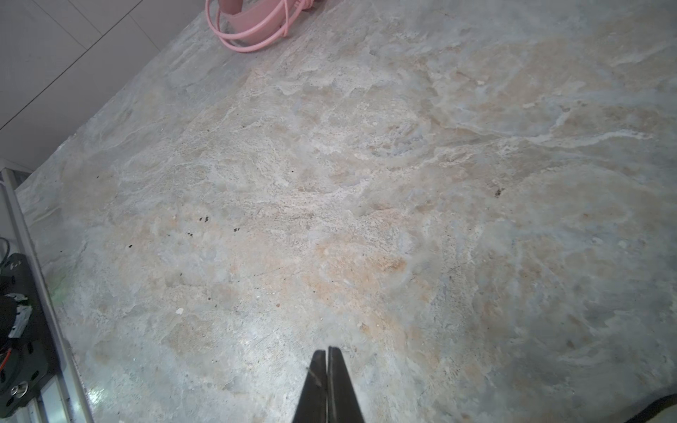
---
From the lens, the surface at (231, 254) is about 10.7 in away.
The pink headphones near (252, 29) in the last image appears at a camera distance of 13.3 in.
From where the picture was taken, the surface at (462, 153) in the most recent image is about 9.7 in away.
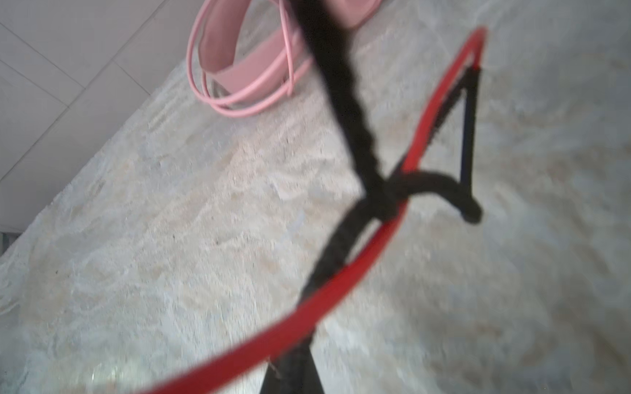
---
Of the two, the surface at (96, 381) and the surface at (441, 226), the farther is the surface at (96, 381).
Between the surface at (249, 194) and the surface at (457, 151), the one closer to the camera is the surface at (457, 151).
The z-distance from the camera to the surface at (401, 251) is 6.6 in.
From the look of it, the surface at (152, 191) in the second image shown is 10.8 in from the camera.
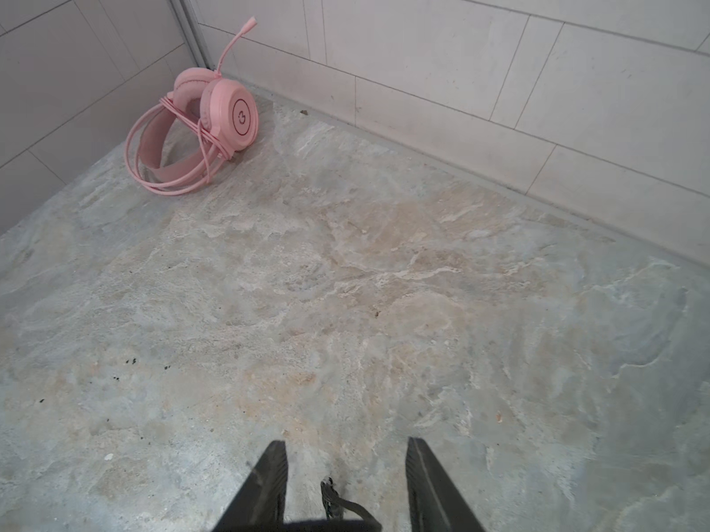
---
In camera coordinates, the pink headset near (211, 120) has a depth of 18.9 in.
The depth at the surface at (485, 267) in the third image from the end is 8.2 in.
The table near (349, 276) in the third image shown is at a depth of 16.7 in.
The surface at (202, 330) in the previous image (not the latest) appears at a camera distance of 7.3 in.
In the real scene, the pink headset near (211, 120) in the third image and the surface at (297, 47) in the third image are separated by 8.5 in, point to point.
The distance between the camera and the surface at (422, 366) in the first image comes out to 7.7 in.
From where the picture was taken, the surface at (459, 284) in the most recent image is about 16.4 in away.
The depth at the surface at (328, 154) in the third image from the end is 11.2 in.
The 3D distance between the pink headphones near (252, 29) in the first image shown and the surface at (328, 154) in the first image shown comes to 8.6 in.
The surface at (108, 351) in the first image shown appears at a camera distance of 10.6 in.
